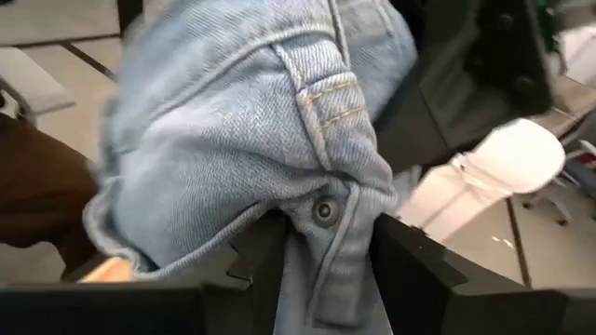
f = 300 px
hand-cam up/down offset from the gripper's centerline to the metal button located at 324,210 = Up by 0.011 m
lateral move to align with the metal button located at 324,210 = Left by 0.003 m
